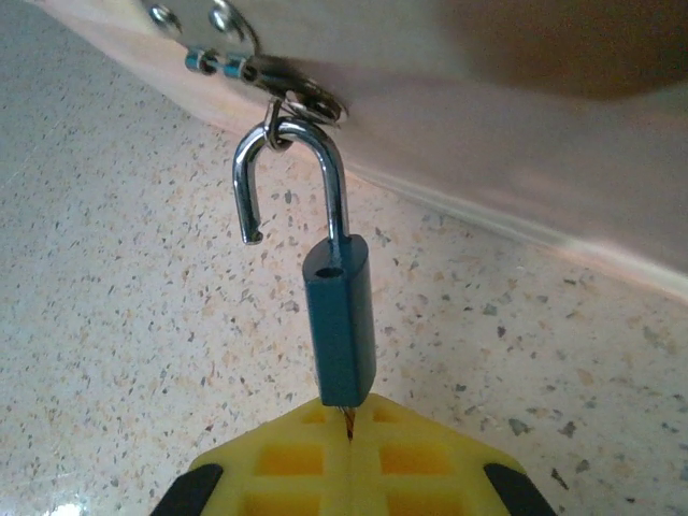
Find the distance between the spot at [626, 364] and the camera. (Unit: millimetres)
approx. 86 mm
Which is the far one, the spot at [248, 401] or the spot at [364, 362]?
the spot at [248, 401]
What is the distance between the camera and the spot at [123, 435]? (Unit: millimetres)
approx. 154 mm
